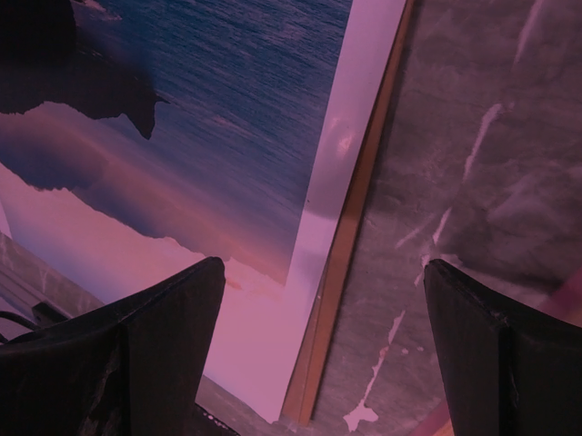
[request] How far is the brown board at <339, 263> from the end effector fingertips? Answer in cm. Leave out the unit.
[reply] 3.5
